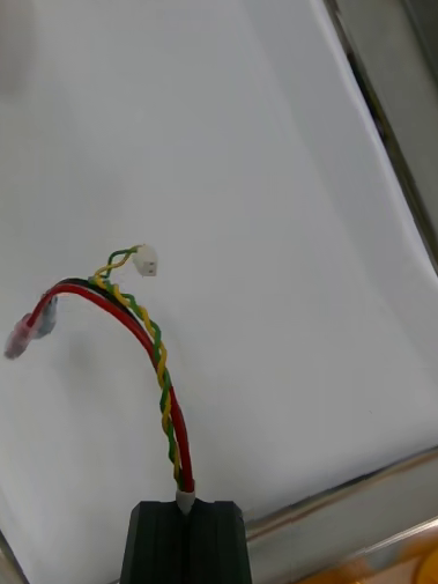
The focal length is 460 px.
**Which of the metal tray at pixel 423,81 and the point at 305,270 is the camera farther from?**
point at 305,270

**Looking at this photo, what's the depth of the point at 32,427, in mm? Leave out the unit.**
186

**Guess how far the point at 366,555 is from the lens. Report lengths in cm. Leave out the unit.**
17.2

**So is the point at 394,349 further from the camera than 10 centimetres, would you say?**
Yes

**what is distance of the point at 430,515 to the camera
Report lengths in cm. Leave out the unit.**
17.3

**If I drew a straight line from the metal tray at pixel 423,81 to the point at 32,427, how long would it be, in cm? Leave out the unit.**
19.3

